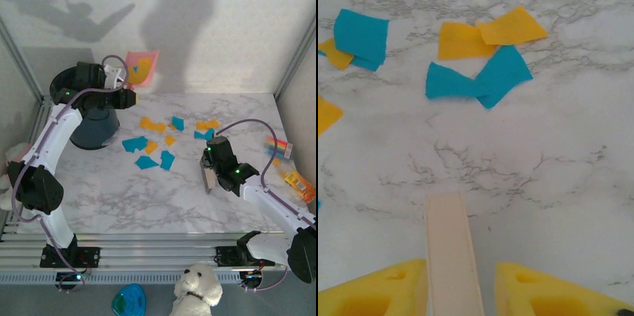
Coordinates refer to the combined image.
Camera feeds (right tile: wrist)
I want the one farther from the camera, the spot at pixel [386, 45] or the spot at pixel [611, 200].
spot at pixel [386, 45]

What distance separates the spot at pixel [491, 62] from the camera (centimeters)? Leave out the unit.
32.2

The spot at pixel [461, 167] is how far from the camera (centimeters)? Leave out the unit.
27.8

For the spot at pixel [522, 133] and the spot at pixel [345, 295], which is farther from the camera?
spot at pixel [522, 133]

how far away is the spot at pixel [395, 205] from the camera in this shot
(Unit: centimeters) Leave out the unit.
26.5

